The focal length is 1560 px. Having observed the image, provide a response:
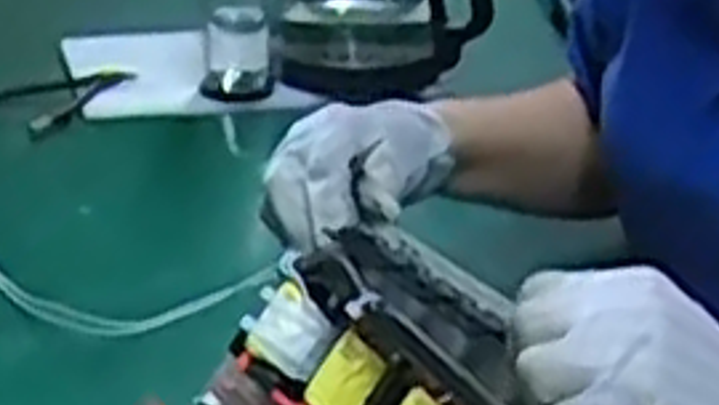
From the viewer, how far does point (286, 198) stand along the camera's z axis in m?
0.822

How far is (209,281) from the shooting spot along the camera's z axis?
3.241ft

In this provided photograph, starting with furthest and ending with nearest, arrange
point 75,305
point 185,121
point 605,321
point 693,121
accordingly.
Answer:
point 185,121, point 75,305, point 693,121, point 605,321

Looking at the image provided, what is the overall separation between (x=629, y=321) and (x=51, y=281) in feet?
1.574

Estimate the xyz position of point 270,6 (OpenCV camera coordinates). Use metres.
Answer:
(-0.078, -0.170, 1.357)

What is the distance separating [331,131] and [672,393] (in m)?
0.309

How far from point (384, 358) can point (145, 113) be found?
68.7cm

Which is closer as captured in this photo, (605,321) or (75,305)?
(605,321)

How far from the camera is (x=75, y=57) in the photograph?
57.13 inches

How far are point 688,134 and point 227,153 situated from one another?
1.784ft

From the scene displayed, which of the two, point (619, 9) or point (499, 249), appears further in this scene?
point (499, 249)

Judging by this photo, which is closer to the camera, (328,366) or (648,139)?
(328,366)

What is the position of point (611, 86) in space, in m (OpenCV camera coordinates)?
(0.139, -0.064, 0.876)

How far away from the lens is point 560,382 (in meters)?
0.581

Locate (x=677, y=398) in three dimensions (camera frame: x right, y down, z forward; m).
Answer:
(0.117, 0.072, 0.584)

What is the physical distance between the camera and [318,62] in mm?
1370

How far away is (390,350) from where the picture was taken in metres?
0.701

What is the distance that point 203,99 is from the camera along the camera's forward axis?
1.338 meters

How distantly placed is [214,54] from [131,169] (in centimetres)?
19.7

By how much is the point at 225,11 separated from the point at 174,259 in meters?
0.384

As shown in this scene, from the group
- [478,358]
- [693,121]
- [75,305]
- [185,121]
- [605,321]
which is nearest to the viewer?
[605,321]

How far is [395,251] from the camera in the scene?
31.29 inches

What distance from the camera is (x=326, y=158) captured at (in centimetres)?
83.3
